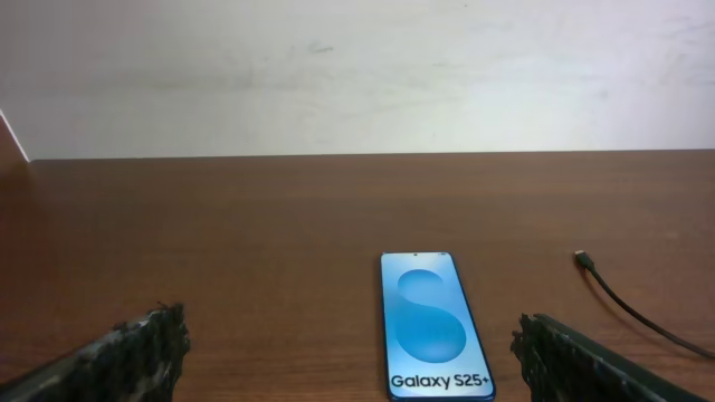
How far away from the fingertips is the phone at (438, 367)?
Distance is 20.4cm.
